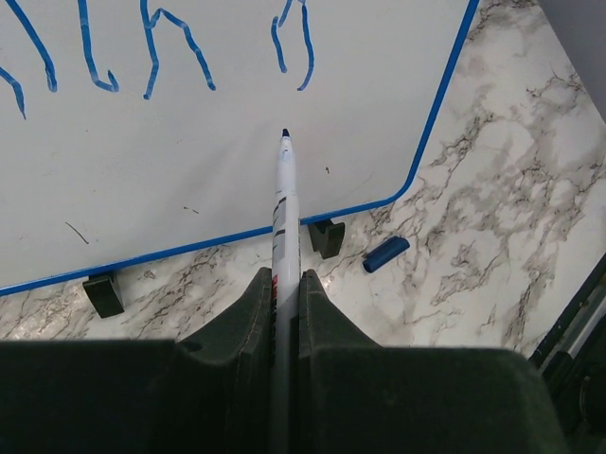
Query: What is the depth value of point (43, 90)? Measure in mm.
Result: It's roughly 136 millimeters from the lens.
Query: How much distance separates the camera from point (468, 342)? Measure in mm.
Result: Approximately 329 millimeters.
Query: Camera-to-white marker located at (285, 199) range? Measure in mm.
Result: 139 millimeters, roughly.
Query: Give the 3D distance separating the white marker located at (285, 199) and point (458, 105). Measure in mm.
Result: It comes to 286 millimeters.
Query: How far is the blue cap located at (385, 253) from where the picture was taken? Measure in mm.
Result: It's 294 millimeters away.
